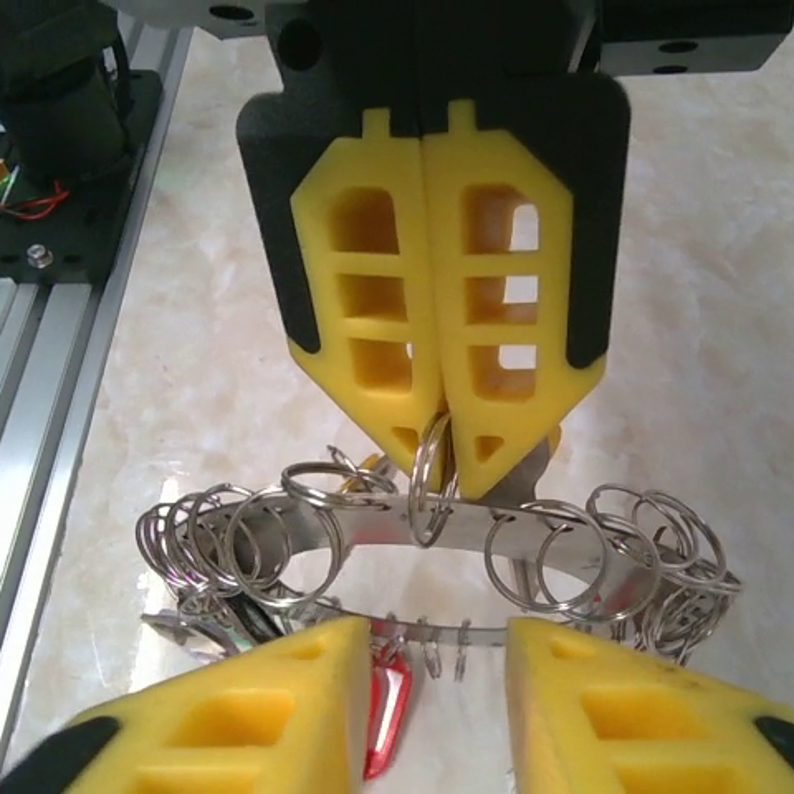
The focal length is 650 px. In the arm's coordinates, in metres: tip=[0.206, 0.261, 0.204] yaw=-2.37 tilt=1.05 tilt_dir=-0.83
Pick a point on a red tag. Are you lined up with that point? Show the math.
Red tag: at (392, 677)
Spot straight below the gripper: (407, 770)
Gap right in the picture: about -0.007 m
Gap up in the picture: about 0.033 m
Picture right, in the arm's axes = (cos(yaw), sin(yaw)) = (cos(-2.37), sin(-2.37)) = (-0.717, -0.697)
Picture up, in the arm's axes = (-sin(yaw), cos(yaw)) = (0.697, -0.717)
Move = gap right * picture right + gap up * picture up = -0.007 * (-0.717, -0.697) + 0.033 * (0.697, -0.717) = (0.028, -0.019) m
New position = tip + move = (0.206, 0.261) + (0.028, -0.019) = (0.234, 0.242) m
Length of the move = sqrt(0.028^2 + (-0.019)^2) = 0.034 m
Lined up (within 0.02 m)? 0.034 >= 0.02, so no
